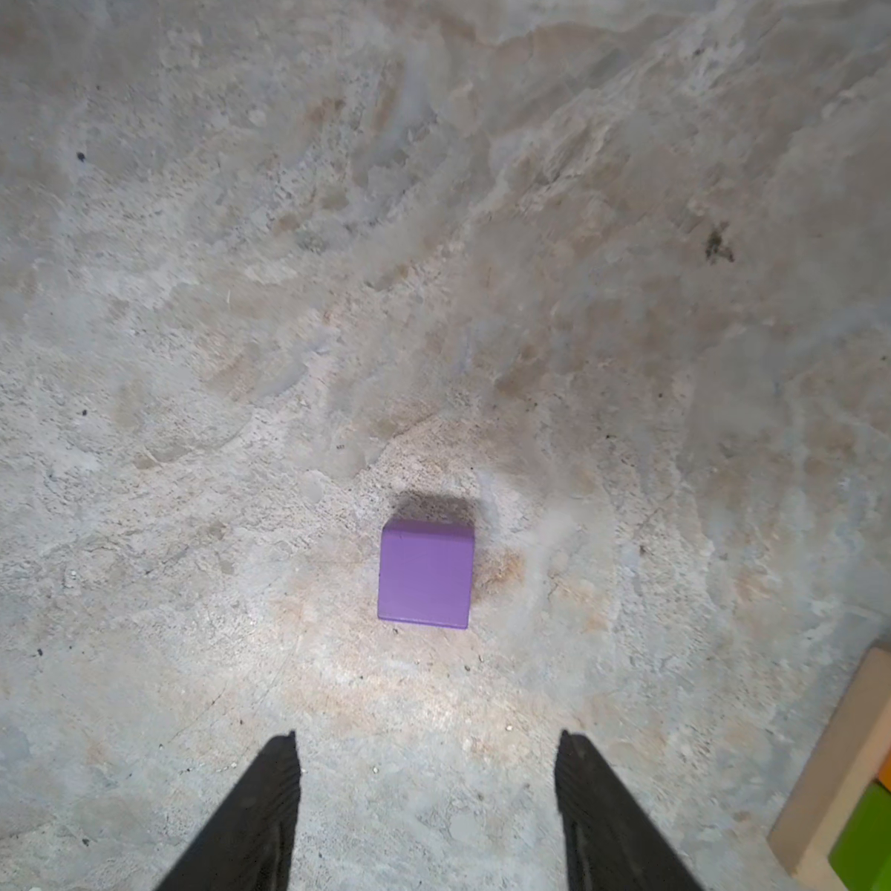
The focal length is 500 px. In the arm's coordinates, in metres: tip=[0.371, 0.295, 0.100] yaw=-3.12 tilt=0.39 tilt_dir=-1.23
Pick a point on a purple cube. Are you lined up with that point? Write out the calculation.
Purple cube: at (424, 577)
Spot straight below the gripper: (447, 625)
Gap right in the picture ~ -0.007 m
Gap up in the picture ~ 0.015 m
Picture right, in the arm's axes = (cos(yaw), sin(yaw)) = (cos(-3.12), sin(-3.12)) = (-1.000, -0.022)
Picture up, in the arm's axes = (-sin(yaw), cos(yaw)) = (0.022, -1.000)
Move = gap right * picture right + gap up * picture up = -0.007 * (-1.000, -0.022) + 0.015 * (0.022, -1.000) = (0.007, -0.015) m
New position = tip + move = (0.371, 0.295) + (0.007, -0.015) = (0.378, 0.280) m
Length of the move = sqrt(0.007**2 + (-0.015)**2) = 0.017 m
Lined up (within 0.02 m)? 0.017 < 0.02, so yes
